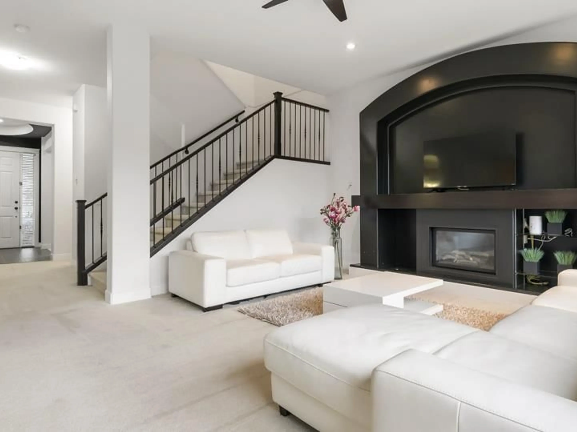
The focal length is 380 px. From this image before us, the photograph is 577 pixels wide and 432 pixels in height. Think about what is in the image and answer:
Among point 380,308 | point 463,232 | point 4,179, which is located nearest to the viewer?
point 380,308

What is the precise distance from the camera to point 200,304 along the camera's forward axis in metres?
3.57

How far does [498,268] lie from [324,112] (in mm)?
3668

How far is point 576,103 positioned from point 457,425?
398 cm

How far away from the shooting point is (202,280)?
354cm

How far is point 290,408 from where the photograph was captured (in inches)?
65.8

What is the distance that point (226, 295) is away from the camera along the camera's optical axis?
3.67 metres

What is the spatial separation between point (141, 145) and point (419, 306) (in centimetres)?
317

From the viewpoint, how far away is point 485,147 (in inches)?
164

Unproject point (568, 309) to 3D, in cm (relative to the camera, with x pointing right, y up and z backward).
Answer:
(155, -52, -203)

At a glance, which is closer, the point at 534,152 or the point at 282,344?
the point at 282,344

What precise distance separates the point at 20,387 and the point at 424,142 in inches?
180

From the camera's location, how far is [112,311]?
3.54 m

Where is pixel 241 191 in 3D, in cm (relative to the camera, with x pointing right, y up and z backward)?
(-64, 33, -515)

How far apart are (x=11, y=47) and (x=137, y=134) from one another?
6.75ft

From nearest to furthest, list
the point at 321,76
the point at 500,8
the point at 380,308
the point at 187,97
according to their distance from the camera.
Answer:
the point at 380,308 → the point at 500,8 → the point at 321,76 → the point at 187,97

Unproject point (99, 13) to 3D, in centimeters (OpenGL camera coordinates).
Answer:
(-177, 190, -358)

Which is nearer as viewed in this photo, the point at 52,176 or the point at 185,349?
the point at 185,349

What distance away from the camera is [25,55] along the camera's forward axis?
4.70 meters

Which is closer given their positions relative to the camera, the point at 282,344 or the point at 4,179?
the point at 282,344

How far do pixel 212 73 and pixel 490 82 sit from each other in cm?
437

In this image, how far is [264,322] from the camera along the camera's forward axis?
3169 mm

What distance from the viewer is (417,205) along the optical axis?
15.2 feet
